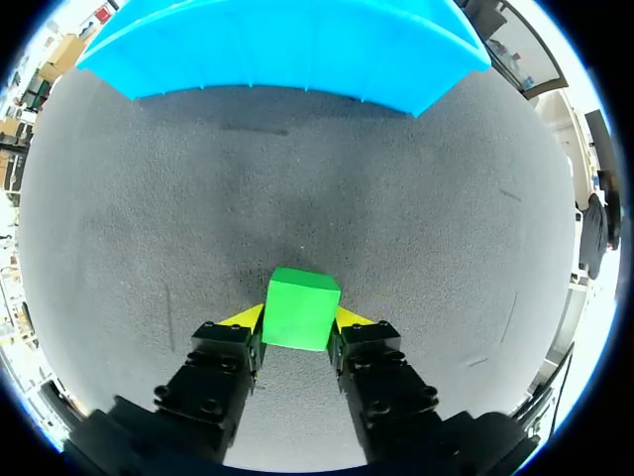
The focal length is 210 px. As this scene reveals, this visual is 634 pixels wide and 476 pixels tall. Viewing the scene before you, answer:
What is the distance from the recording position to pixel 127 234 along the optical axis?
0.327 feet

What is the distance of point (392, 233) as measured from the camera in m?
0.105

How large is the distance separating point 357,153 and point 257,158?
0.172 feet

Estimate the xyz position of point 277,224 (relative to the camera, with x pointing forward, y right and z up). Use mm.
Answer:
(103, -13, 4)

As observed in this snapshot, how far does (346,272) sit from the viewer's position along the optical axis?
0.105 meters

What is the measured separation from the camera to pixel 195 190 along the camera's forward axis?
101mm

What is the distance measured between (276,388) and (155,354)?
9.2 cm

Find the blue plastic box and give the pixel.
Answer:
[288,51]

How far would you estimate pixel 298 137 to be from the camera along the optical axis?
10.2 centimetres

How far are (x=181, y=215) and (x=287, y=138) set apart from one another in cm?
7.1

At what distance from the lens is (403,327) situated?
0.107 metres

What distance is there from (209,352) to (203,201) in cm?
7.4

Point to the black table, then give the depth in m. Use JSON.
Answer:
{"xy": [446, 228], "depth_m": 0.107}

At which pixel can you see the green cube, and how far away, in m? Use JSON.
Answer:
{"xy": [302, 298], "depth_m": 0.077}

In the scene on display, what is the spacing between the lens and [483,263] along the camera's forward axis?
4.28 inches

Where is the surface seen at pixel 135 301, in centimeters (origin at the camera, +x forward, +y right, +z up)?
(10.1, -11.5, -4.8)

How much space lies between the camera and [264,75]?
93mm
